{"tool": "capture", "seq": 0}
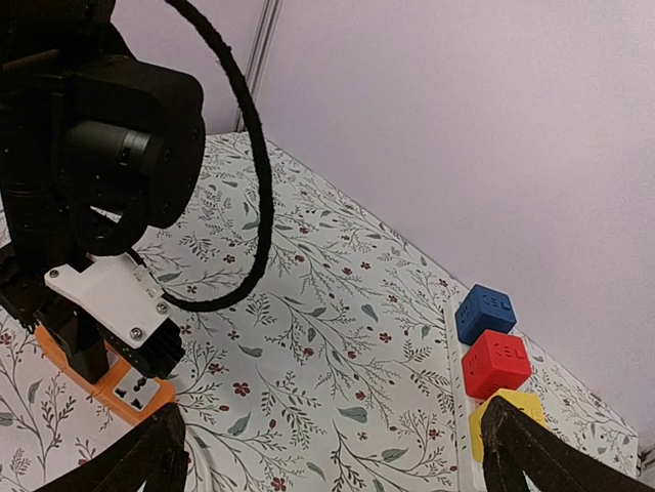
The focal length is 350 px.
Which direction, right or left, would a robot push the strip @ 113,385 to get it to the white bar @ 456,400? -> Right
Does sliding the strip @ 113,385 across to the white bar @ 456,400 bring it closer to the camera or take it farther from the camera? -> Farther
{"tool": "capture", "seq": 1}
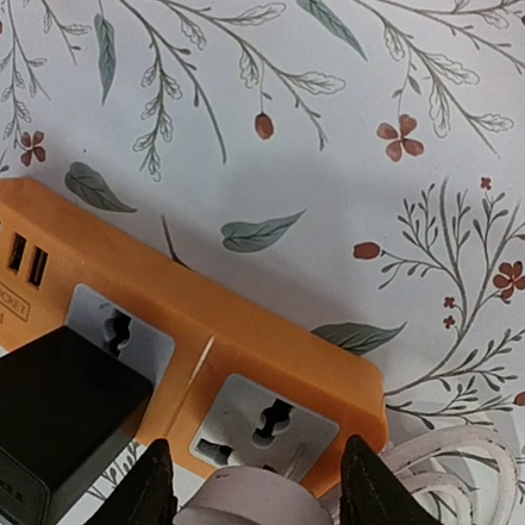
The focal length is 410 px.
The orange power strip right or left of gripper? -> Left
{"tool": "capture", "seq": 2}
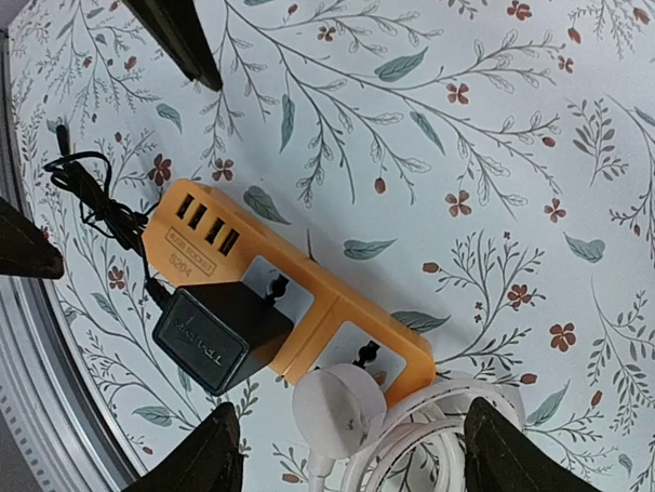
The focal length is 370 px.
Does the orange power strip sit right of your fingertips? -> No
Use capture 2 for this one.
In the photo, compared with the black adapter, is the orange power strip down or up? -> Up
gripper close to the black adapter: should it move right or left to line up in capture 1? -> Left
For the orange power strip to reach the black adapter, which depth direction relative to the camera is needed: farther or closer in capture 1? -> Closer
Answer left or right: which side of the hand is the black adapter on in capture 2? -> Left
